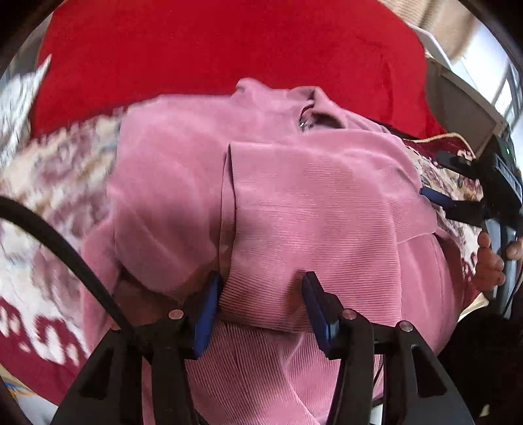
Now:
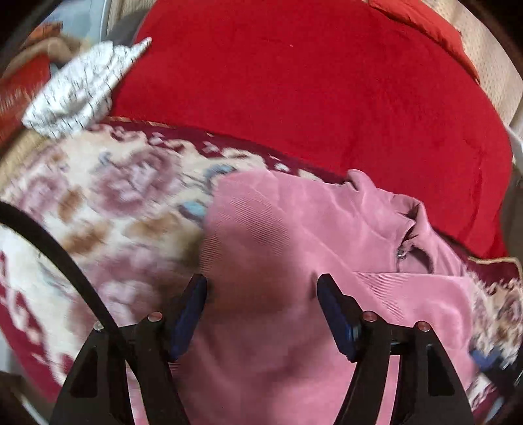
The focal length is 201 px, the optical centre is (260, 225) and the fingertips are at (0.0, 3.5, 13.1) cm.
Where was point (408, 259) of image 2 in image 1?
[315, 128]
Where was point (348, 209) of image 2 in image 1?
[241, 107]
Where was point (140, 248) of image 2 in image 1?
[75, 191]
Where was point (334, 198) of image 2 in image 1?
[227, 103]
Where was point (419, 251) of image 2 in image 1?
[324, 118]
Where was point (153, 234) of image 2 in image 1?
[83, 178]
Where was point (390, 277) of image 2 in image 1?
[295, 137]
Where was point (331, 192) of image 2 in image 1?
[223, 100]
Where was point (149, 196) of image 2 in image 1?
[75, 162]
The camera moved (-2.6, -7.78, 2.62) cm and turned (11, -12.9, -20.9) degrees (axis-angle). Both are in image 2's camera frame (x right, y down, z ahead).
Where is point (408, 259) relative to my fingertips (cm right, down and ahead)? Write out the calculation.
Match in image 1: (315, 128)
Lens distortion: too large to triangulate
Depth by eye ≈ 19.0 cm
Right of the camera ≈ 17.7 cm
Down from the camera ≈ 4.1 cm
From the fingertips = (right, down, depth) - fingertips = (17.7, 4.1, 19.0) - (0.0, 3.5, 13.1) = (17.7, 0.6, 5.9) cm
Between the fingers? no
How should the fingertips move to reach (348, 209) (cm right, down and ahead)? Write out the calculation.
Match in image 1: (241, 107)
Lens distortion: too large to triangulate
Depth by eye ≈ 21.0 cm
Right of the camera ≈ 9.9 cm
Down from the camera ≈ -1.8 cm
From the fingertips = (right, down, depth) - fingertips = (9.9, -1.8, 21.0) - (0.0, 3.5, 13.1) = (9.9, -5.3, 7.9) cm
Between the fingers? no
